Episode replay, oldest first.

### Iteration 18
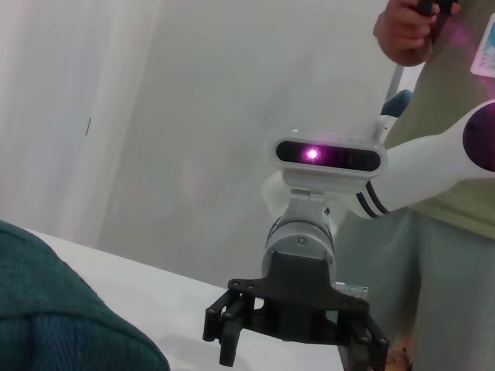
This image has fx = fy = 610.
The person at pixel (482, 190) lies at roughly 0.89 metres from the camera.
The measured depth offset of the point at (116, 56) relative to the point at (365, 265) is 0.22 metres.

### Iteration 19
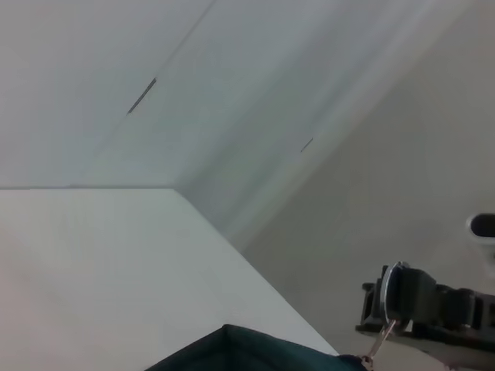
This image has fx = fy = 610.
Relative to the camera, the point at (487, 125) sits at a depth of 1.45 metres.
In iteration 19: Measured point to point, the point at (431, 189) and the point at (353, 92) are 0.42 metres apart.
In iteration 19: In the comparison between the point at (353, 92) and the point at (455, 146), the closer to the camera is the point at (353, 92).
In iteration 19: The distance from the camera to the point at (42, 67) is 0.43 metres.
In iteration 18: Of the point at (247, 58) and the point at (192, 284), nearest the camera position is the point at (192, 284).
